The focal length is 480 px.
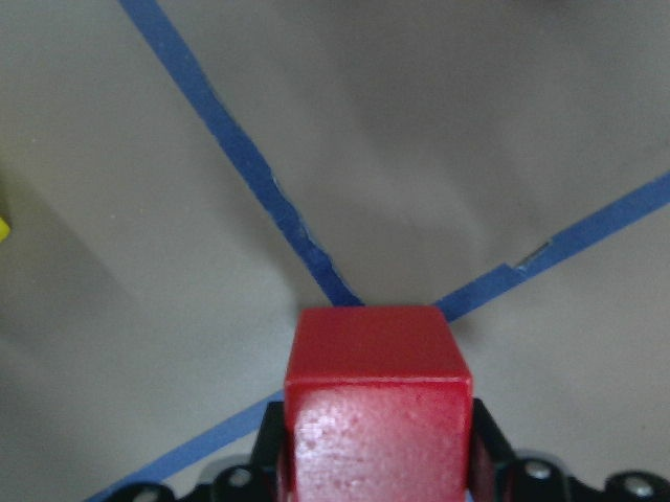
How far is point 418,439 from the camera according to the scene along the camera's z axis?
0.129 metres

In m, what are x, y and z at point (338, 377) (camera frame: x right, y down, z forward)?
(-0.001, 0.034, 0.127)

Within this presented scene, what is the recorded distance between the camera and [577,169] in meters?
0.155

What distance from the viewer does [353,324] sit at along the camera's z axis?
155 mm

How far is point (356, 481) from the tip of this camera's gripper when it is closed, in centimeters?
2.9

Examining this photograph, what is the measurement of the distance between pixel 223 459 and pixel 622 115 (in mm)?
193

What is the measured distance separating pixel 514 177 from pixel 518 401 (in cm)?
8.5

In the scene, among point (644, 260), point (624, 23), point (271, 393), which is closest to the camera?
point (624, 23)

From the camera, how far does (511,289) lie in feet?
0.554

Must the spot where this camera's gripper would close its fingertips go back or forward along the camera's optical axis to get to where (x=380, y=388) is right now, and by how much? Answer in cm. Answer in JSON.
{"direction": "back", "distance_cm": 3.4}

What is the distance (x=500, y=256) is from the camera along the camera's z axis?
0.166 m

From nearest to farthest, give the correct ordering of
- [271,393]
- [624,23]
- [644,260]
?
[624,23], [644,260], [271,393]

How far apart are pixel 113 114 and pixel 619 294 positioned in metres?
0.182

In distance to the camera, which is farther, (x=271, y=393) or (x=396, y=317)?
(x=271, y=393)

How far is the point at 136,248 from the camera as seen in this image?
0.566 ft

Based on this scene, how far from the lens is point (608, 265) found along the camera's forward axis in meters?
0.165

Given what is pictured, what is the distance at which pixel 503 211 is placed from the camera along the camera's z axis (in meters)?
0.161

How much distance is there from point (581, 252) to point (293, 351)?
0.102m

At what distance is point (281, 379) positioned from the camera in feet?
0.609

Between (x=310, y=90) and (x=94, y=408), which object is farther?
(x=94, y=408)

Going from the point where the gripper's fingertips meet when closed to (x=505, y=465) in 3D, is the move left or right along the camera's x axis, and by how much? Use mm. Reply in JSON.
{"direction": "right", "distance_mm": 28}

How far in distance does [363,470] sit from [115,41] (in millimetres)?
149

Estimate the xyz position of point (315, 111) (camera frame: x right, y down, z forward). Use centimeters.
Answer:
(-0.8, -4.4, 15.5)

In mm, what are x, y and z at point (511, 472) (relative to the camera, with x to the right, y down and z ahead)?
(39, 52, 112)

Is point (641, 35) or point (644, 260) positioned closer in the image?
point (641, 35)

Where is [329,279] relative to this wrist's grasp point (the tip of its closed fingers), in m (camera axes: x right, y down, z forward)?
(-0.015, -0.049, 0.012)

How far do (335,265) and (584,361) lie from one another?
9.8 centimetres
